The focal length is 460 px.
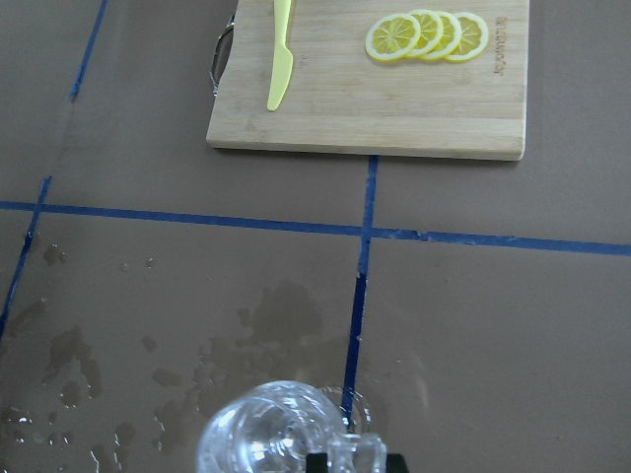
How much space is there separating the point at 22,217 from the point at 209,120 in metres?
0.26

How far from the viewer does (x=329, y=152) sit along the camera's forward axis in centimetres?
48.3

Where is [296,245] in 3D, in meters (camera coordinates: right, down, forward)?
(-0.021, 0.011, 0.466)

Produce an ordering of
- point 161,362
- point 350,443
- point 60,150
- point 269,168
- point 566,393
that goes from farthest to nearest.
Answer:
point 60,150 → point 269,168 → point 161,362 → point 566,393 → point 350,443

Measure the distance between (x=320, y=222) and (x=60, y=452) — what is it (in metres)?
0.35

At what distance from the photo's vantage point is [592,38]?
461 mm

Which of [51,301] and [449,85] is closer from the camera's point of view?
[449,85]

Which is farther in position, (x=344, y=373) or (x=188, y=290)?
(x=188, y=290)

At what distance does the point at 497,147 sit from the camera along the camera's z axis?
43.3 centimetres

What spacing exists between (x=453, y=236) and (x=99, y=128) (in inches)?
17.54

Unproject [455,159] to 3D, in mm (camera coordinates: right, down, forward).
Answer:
(138, -76, 456)

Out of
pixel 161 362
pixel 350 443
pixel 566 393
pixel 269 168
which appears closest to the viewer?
pixel 350 443

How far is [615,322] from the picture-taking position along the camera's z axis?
1.254 feet

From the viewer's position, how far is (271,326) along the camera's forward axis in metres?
0.45

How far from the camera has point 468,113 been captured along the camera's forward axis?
1.475 feet

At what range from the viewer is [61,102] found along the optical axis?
23.49 inches

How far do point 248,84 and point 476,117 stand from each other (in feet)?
0.82

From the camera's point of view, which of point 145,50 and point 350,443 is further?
point 145,50

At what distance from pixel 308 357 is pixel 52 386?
27.8 cm

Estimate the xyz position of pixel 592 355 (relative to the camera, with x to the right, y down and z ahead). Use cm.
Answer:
(22.9, 10.0, 37.9)

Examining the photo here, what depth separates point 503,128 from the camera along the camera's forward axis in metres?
0.44

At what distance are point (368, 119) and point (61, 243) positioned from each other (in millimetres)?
379

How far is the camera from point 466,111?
0.45 m
